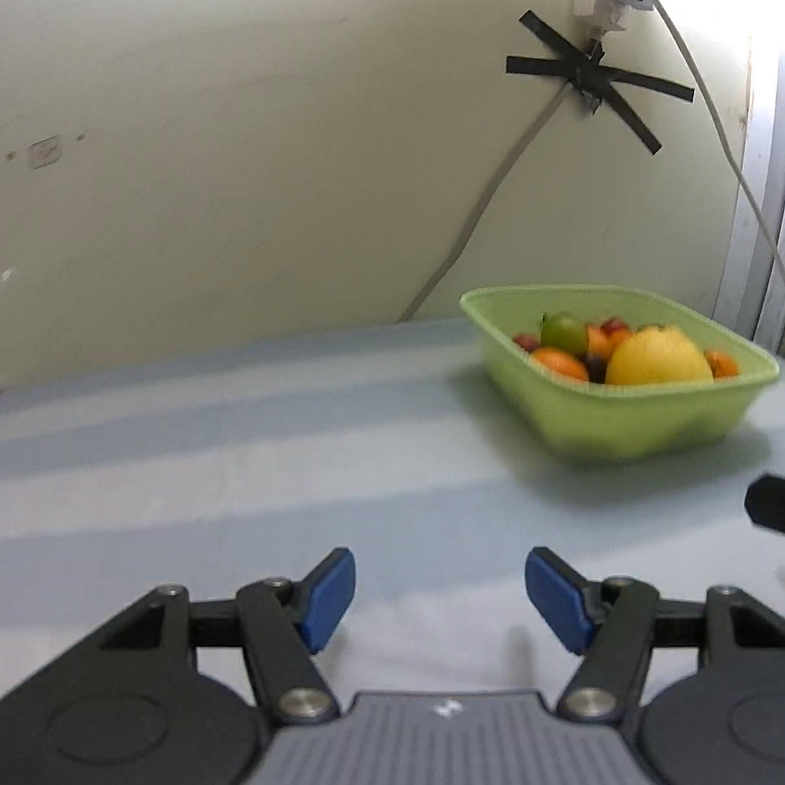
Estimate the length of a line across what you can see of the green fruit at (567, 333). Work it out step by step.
Actual span ≈ 3.0 cm
Endpoints: (541, 324), (588, 341)
Span in the image = √((588 − 541)² + (341 − 324)²) = 50 px
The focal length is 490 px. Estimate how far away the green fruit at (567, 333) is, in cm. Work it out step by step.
Depth = focal length × actual span / span in the image = 490 × 3.0 / 50 = 29.4 cm
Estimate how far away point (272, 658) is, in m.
0.07
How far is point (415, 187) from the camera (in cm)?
38.3
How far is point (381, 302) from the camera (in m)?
0.43
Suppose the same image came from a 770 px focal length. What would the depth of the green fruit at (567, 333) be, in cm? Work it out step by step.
Depth = focal length × actual span / span in the image = 770 × 3.0 / 50 = 46.2 cm
